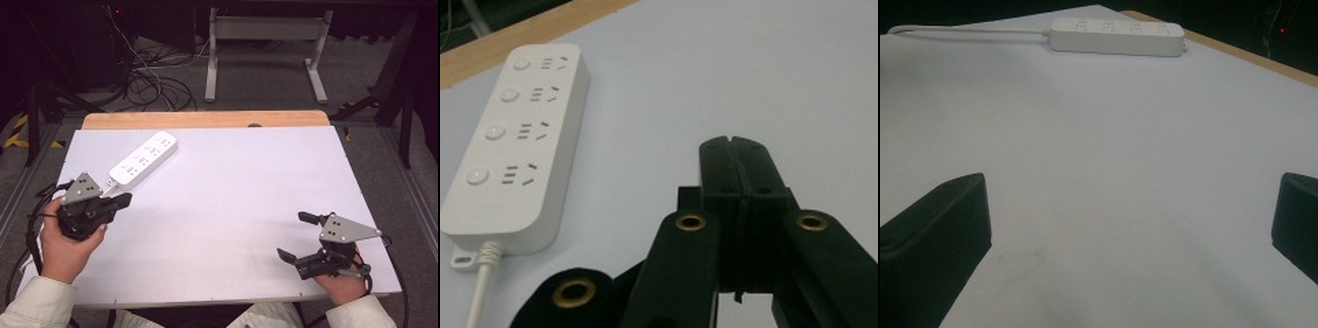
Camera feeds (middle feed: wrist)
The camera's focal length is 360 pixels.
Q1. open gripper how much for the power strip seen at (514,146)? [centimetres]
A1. 7.8 centimetres

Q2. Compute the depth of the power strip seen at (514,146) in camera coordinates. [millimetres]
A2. 264 millimetres

